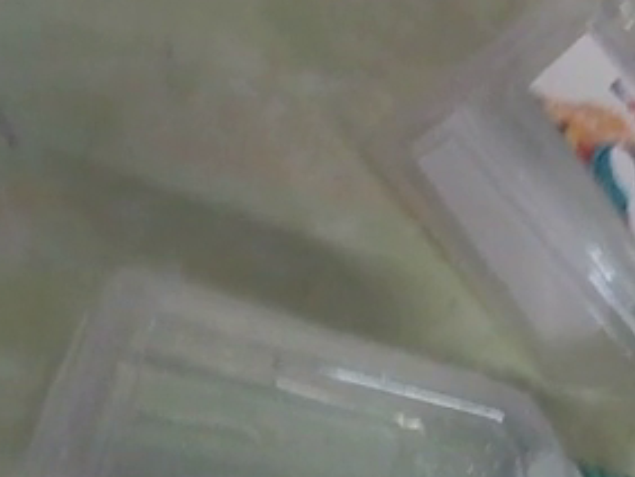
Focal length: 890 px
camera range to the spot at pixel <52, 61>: 8.9 inches
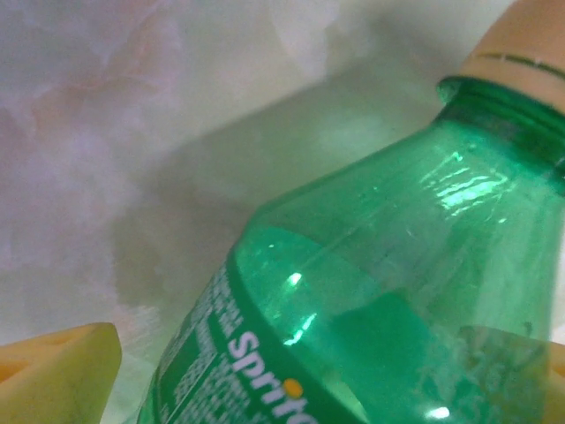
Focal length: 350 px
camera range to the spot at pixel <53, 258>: 4.0 inches
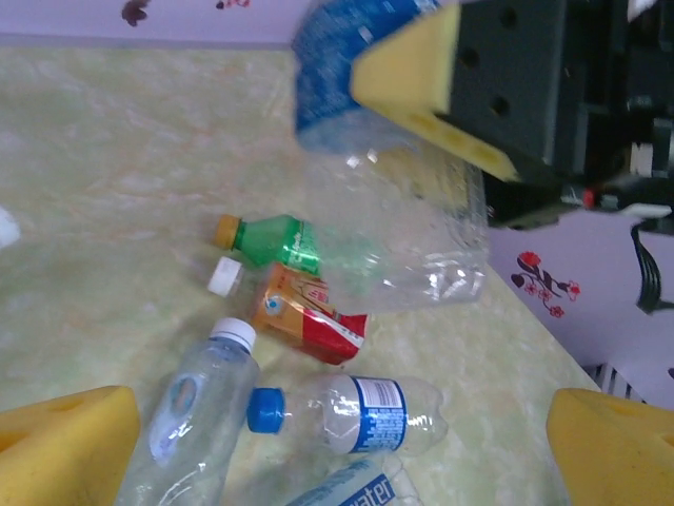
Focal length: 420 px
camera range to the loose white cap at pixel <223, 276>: 12.6 inches
